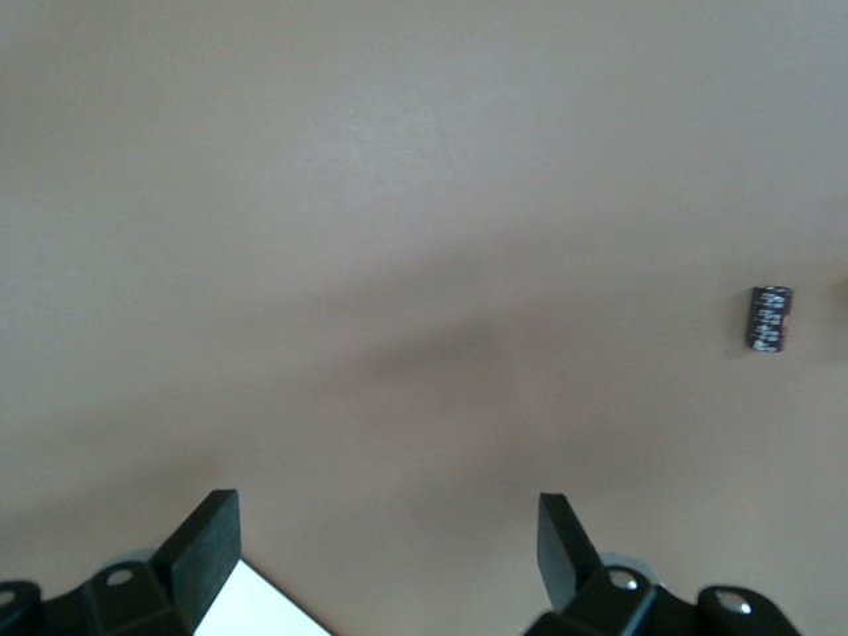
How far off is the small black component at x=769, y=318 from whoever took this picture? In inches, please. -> 19.1 inches.
